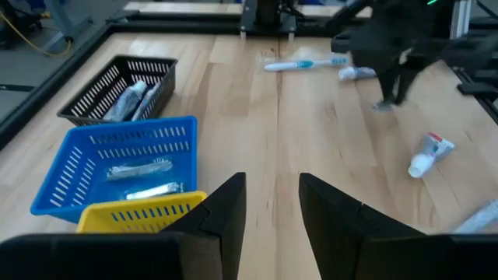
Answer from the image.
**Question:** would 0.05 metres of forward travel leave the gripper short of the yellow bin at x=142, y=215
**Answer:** yes

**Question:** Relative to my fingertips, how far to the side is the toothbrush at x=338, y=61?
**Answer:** right 0.16 metres

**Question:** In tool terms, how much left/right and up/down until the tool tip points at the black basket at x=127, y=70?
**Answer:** left 0.22 metres, up 0.02 metres

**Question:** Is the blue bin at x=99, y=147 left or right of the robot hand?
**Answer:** left

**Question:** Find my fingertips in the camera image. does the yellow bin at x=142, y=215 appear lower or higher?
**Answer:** lower

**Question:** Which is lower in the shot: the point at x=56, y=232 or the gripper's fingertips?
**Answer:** the point at x=56, y=232

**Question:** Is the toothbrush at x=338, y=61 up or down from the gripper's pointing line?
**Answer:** up

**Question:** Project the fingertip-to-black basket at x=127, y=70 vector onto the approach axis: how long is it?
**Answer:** approx. 0.35 metres

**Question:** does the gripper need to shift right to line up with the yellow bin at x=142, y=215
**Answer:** no

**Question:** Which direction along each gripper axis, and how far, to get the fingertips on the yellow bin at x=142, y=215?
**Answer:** left 0.12 metres, down 0.09 metres, forward 0.11 metres

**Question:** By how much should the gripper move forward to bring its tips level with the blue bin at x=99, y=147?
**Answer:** approx. 0.20 metres

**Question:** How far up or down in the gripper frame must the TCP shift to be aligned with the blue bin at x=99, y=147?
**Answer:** down 0.06 metres

